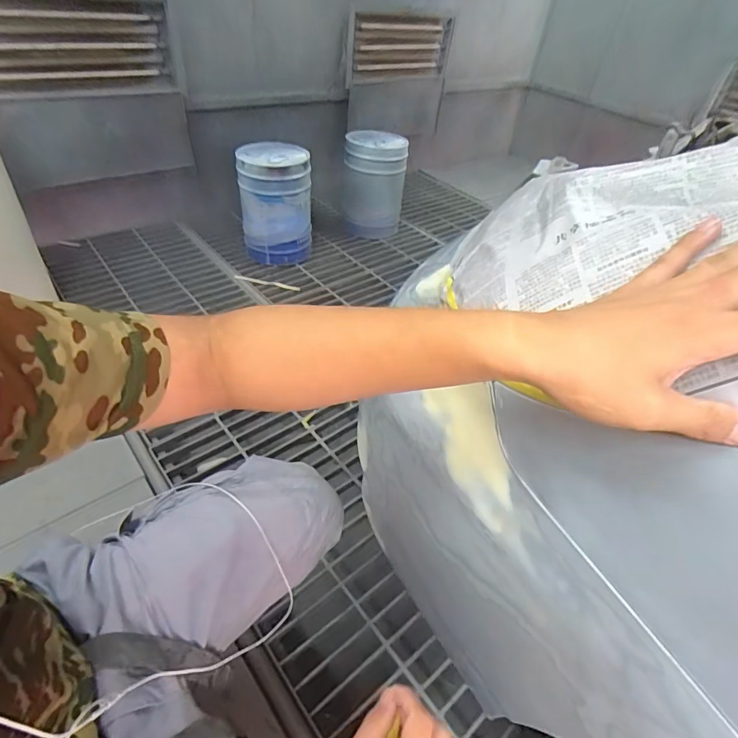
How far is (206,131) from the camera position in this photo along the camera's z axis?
1.682 meters

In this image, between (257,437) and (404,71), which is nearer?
(257,437)

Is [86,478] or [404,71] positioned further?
[404,71]

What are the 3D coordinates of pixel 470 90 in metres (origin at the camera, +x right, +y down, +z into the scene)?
(0.560, -1.528, 2.455)

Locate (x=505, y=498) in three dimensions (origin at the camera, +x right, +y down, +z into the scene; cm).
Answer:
(11.5, 10.9, 37.6)

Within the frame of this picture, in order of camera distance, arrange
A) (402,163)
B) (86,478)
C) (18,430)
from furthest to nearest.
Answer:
(402,163)
(86,478)
(18,430)

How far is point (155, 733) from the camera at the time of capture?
1.410 feet

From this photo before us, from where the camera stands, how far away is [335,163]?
178.3 cm

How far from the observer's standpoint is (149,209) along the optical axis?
5.605 ft

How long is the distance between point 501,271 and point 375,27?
196.7cm

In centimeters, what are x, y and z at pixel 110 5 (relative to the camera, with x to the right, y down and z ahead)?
(-72.4, -101.6, 124.4)

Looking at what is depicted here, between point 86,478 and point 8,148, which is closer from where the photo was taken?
point 86,478

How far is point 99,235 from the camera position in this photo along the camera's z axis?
1646mm

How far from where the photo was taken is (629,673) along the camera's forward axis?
302 mm

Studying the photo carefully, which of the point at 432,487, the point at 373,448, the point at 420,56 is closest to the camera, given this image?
the point at 432,487

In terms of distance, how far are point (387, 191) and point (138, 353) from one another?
5.567ft

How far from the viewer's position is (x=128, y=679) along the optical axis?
1.441 ft

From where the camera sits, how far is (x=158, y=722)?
1.435ft

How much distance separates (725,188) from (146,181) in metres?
1.814

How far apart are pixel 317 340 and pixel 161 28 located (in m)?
1.792

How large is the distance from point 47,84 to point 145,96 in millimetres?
284

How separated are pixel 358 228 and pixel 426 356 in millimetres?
1856

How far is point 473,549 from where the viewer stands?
41.3 cm
